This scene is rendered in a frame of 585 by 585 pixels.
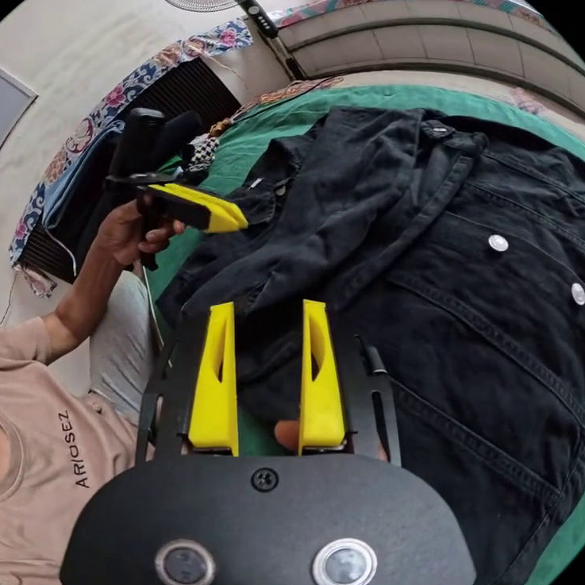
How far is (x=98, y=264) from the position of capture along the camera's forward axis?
24.0 cm

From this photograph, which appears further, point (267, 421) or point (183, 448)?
point (267, 421)

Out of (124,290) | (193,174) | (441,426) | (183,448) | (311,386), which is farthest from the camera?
(193,174)

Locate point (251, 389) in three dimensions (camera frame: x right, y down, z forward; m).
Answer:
(-0.043, 0.102, 0.219)

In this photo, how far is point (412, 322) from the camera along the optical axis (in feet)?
0.583

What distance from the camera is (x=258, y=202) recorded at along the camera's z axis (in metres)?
0.351

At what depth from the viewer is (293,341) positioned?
21.4 cm

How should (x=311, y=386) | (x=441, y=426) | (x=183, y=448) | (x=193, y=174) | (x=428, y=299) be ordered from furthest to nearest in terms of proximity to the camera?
(x=193, y=174), (x=428, y=299), (x=441, y=426), (x=311, y=386), (x=183, y=448)

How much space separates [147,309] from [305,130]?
22.81 inches

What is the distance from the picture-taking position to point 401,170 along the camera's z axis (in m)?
0.235

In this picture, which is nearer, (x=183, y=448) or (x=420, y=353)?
(x=183, y=448)

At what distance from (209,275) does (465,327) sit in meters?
0.314

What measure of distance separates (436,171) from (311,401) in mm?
288

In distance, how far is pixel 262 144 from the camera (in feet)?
1.755

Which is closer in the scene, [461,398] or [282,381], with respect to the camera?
[461,398]

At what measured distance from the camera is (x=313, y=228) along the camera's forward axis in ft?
0.881

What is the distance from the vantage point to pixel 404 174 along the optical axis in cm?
23.2

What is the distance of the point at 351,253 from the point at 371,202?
6.9 cm

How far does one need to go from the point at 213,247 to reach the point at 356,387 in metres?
0.326

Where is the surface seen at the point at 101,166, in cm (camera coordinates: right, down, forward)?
(-51.4, -36.6, 42.1)

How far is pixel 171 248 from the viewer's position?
0.482 m

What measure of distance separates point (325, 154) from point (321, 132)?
3.05 inches

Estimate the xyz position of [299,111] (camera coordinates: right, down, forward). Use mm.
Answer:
(32, -515, 525)
